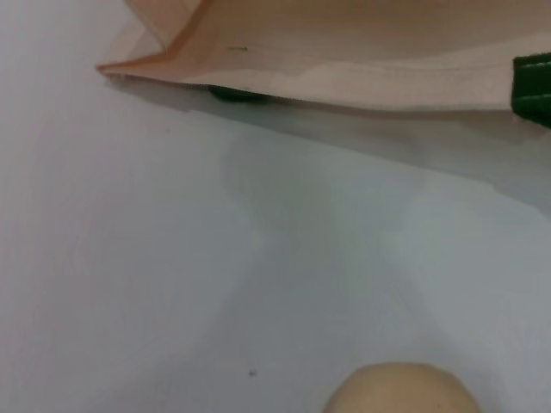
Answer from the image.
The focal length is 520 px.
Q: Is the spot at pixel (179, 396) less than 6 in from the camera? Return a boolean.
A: False
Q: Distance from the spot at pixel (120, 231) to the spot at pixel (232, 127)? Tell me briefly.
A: approx 2.9 in
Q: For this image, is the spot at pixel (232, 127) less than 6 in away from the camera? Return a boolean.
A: False
